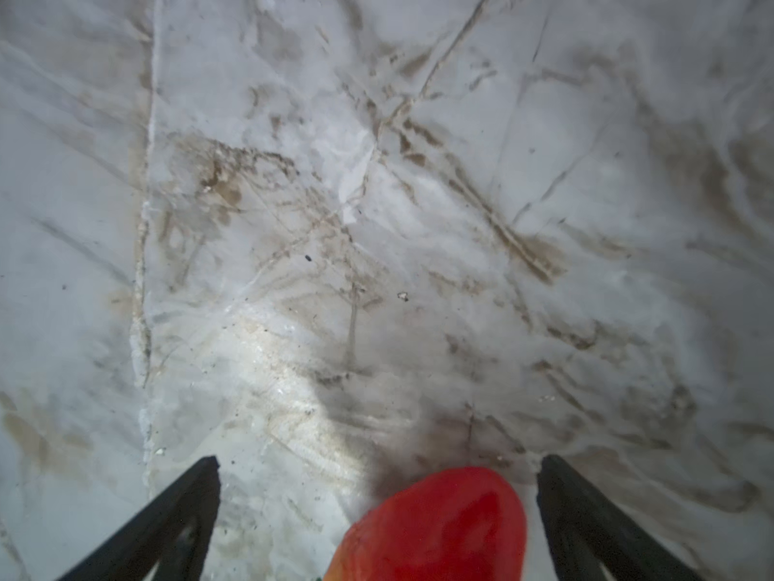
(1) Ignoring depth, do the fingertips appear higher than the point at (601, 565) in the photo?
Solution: yes
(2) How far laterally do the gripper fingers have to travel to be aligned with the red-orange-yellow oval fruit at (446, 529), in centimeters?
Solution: right: 2.1
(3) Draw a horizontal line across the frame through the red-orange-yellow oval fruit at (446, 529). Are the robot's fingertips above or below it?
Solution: above
